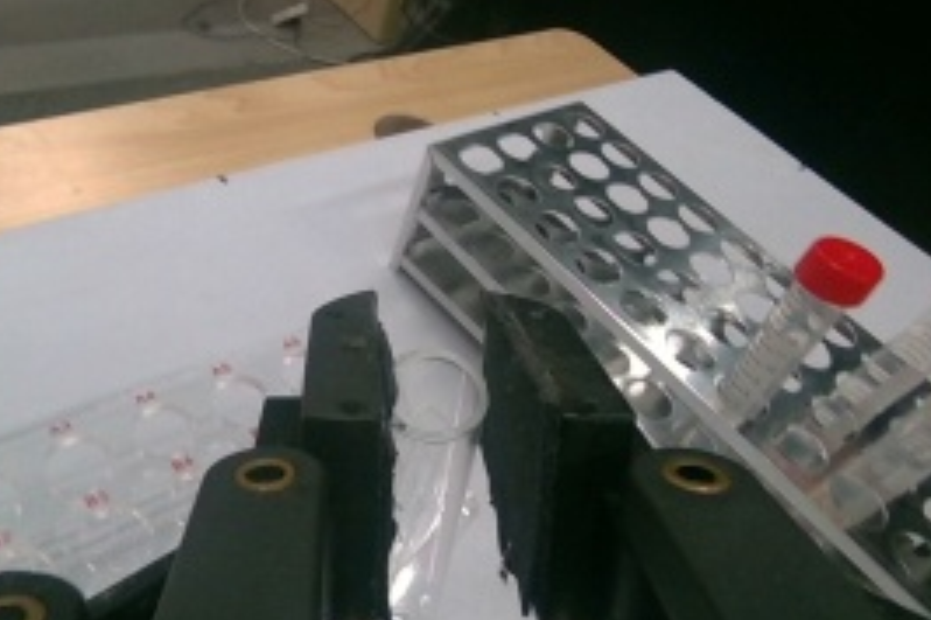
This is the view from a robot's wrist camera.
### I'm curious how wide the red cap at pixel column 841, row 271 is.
0.8 in, roughly.

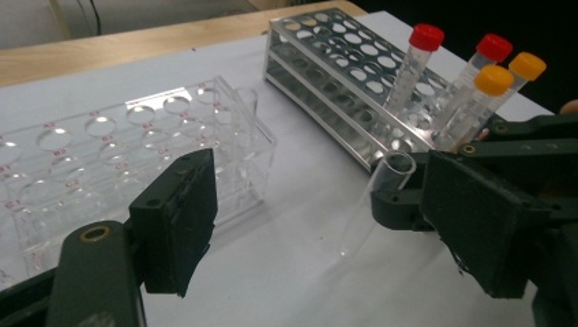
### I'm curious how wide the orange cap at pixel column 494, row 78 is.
0.8 in, roughly.

